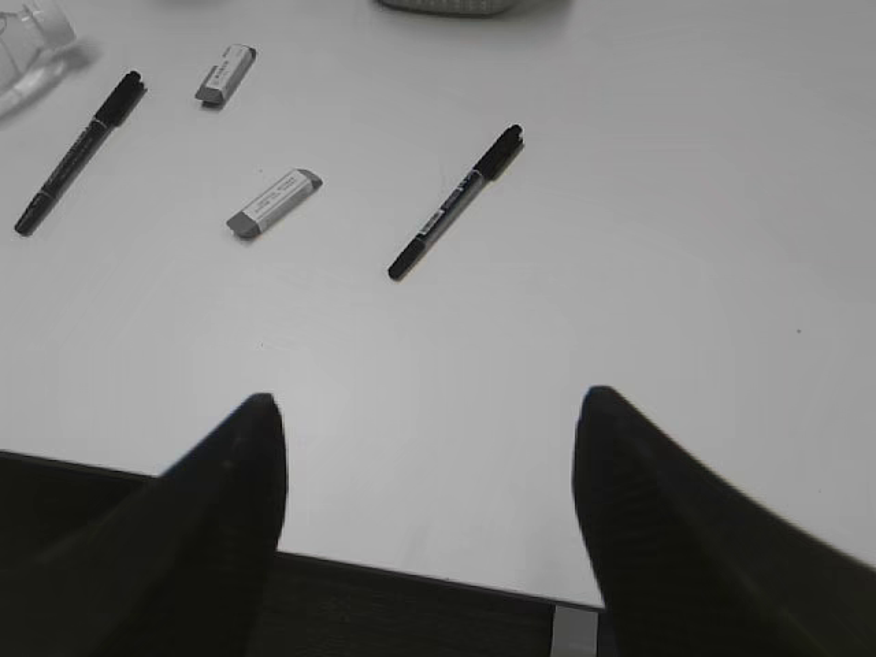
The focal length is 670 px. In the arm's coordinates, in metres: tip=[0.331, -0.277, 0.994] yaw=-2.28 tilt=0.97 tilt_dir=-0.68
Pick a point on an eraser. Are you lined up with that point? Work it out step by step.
Eraser: at (226, 74)
Spot straight below the gripper: (448, 605)
Gap right in the picture ≈ -0.142 m
Gap up in the picture ≈ 0.335 m
Picture right, in the arm's axes = (cos(yaw), sin(yaw)) = (cos(-2.28), sin(-2.28)) = (-0.651, -0.759)
Picture up, in the arm's axes = (-sin(yaw), cos(yaw)) = (0.759, -0.651)
Move = gap right * picture right + gap up * picture up = -0.142 * (-0.651, -0.759) + 0.335 * (0.759, -0.651) = (0.347, -0.110) m
Goal = tip + move = (0.331, -0.277) + (0.347, -0.110) = (0.678, -0.387) m
Length of the move = sqrt(0.347^2 + (-0.110)^2) = 0.364 m
Lined up (within 0.02 m)? 0.364 >= 0.02, so no
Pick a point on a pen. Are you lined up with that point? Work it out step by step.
Pen: at (487, 167)
Spot straight below the gripper: (448, 605)
Gap right in the picture ≈ 0.032 m
Gap up in the picture ≈ 0.250 m
Picture right, in the arm's axes = (cos(yaw), sin(yaw)) = (cos(-2.28), sin(-2.28)) = (-0.651, -0.759)
Picture up, in the arm's axes = (-sin(yaw), cos(yaw)) = (0.759, -0.651)
Move = gap right * picture right + gap up * picture up = 0.032 * (-0.651, -0.759) + 0.250 * (0.759, -0.651) = (0.169, -0.187) m
Goal = tip + move = (0.331, -0.277) + (0.169, -0.187) = (0.500, -0.464) m
Length of the move = sqrt(0.169^2 + (-0.187)^2) = 0.252 m
Lined up (within 0.02 m)? 0.252 >= 0.02, so no
